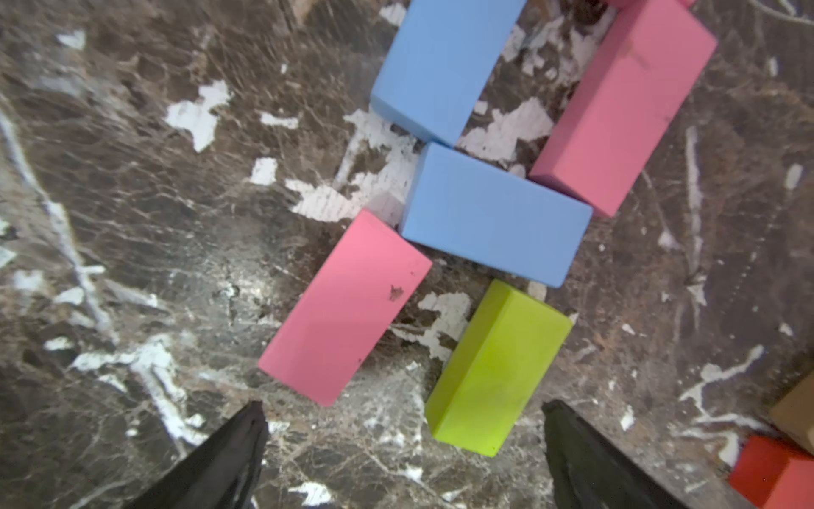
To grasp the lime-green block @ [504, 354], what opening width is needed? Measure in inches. 1.3 inches
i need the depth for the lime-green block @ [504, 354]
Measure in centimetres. 10.4 centimetres
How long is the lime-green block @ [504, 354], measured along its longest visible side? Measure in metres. 0.060 metres
